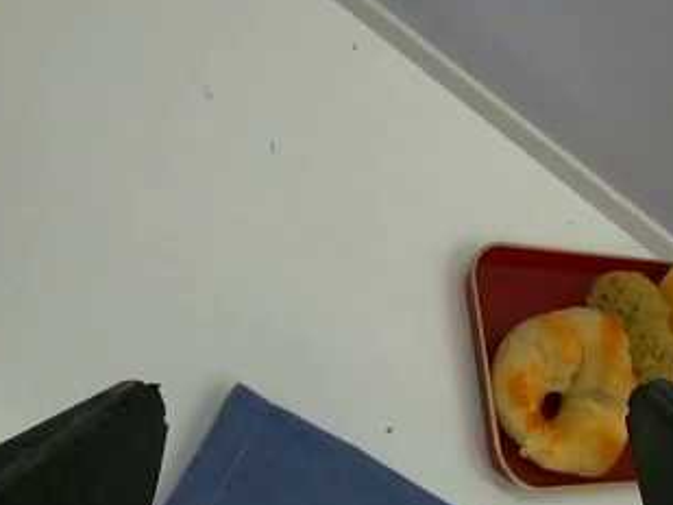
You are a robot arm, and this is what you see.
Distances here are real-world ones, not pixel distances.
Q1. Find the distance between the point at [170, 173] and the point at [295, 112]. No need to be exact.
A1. roughly 10 centimeters

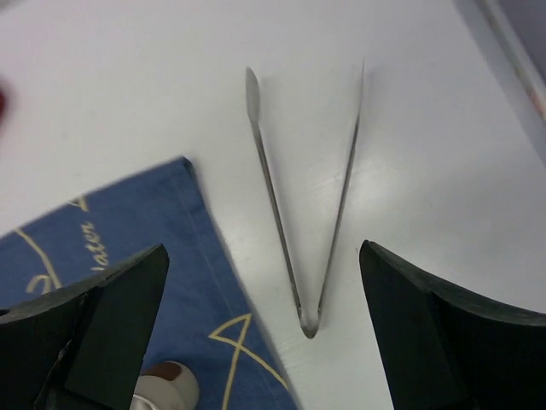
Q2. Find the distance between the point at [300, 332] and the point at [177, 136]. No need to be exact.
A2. roughly 25 centimeters

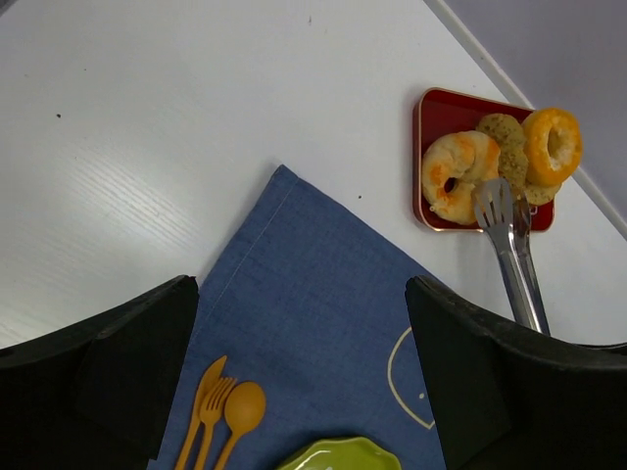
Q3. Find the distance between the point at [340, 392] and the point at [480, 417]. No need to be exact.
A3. roughly 33 centimeters

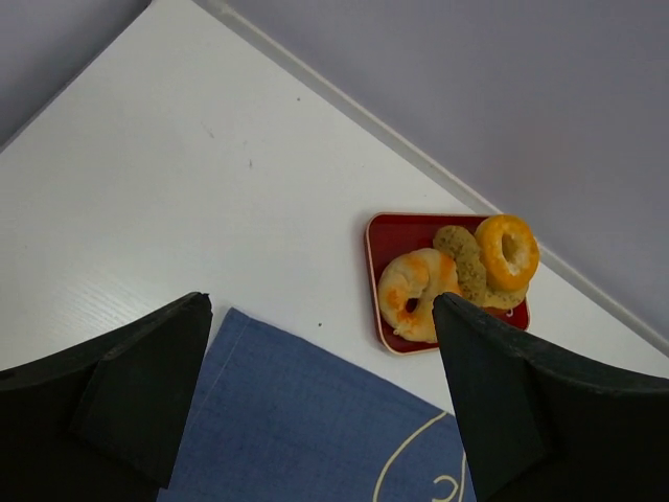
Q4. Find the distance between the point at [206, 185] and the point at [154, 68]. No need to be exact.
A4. roughly 14 centimeters

